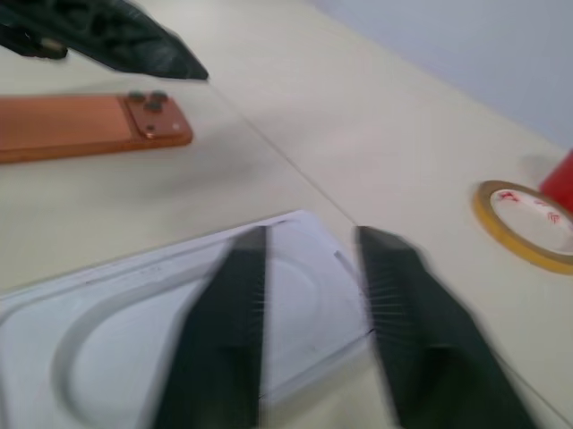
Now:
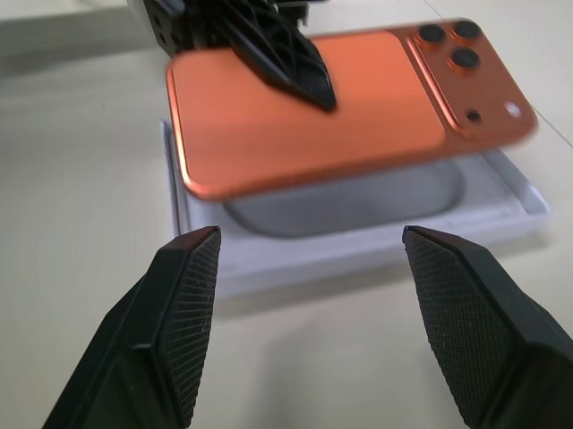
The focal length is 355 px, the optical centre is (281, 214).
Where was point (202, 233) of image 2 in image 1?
on the gripper
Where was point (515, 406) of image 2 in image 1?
on the gripper
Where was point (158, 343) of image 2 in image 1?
on the gripper
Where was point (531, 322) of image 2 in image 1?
on the gripper
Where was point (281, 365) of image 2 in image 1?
out of view
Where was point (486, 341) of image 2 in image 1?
on the gripper
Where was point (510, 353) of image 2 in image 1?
on the gripper
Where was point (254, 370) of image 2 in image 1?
out of view
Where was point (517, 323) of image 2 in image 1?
on the gripper
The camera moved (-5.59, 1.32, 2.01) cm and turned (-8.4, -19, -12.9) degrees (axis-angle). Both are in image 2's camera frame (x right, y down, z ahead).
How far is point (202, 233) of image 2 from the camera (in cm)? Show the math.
In image 1: it moves with the camera, so can't triangulate
Estimated depth ≈ 9.1 cm
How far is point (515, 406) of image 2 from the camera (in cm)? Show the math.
In image 1: it moves with the camera, so can't triangulate
Estimated depth ≈ 5.9 cm
